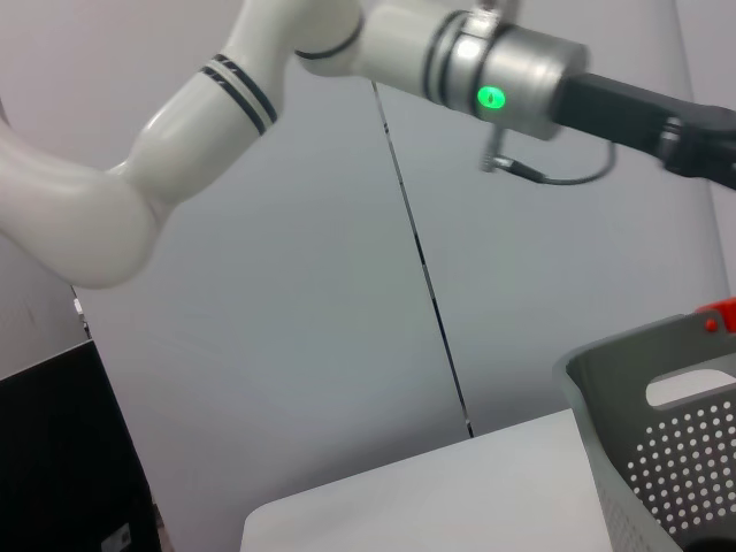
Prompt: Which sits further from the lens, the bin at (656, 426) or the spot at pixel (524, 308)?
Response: spot at pixel (524, 308)

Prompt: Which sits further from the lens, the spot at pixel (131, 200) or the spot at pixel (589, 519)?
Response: spot at pixel (589, 519)

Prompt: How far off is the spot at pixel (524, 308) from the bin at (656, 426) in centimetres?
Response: 35.3

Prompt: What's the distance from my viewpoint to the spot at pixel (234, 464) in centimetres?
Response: 85.3

